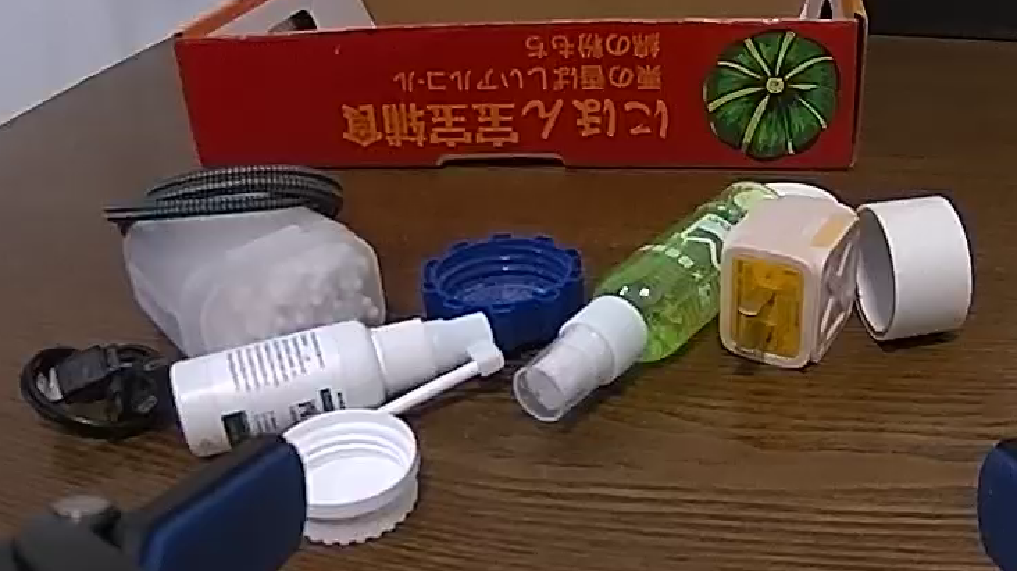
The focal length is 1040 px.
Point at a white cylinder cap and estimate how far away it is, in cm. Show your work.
Pixel: (916, 270)
Edges: (905, 200), (921, 337)
Size in the image = sqrt((921 - 905)**2 + (337 - 200)**2) = 138 px
Actual size ~ 4.4 cm
Distance = focal length * actual size / size in the image = 1040 * 4.4 / 138 = 33.2 cm
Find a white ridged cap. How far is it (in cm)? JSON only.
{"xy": [357, 471], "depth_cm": 25.4}
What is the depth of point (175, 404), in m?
0.298
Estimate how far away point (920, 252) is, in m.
0.310
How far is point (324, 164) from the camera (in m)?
0.493
